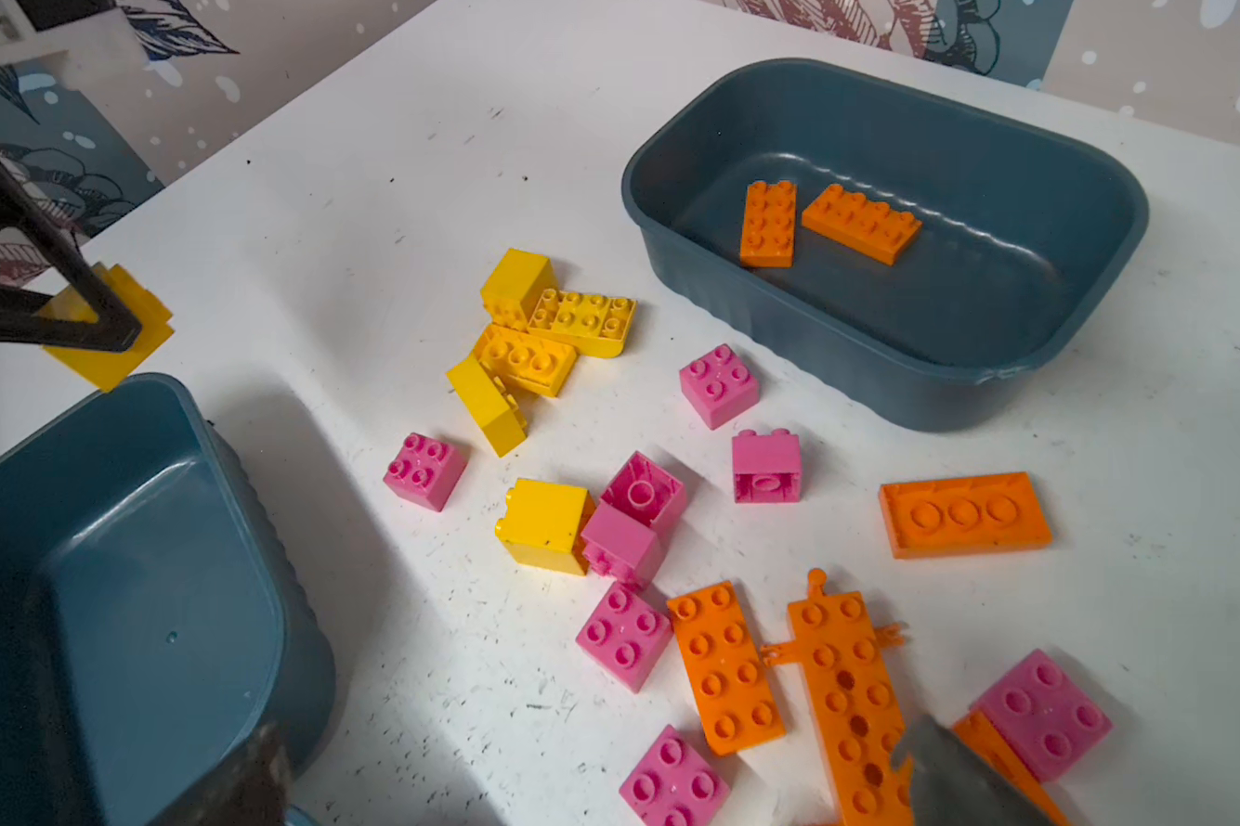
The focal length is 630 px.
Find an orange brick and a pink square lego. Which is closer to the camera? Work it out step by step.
Orange brick: pixel (940, 516), depth ≈ 28.7 cm
Pink square lego: pixel (673, 791), depth ≈ 24.4 cm
Depths: 24.4 < 28.7
Closer to the camera: pink square lego
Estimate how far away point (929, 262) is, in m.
0.374
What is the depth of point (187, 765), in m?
0.304
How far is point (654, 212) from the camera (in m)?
0.403
